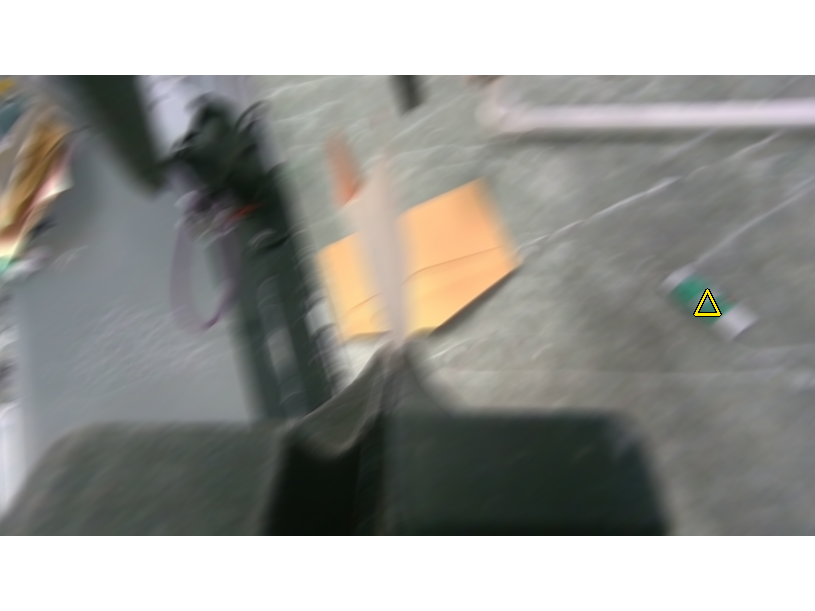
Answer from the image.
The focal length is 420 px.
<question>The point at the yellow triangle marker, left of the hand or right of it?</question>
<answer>Right.</answer>
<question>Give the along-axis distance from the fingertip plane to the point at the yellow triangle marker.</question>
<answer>Approx. 18.3 cm.</answer>
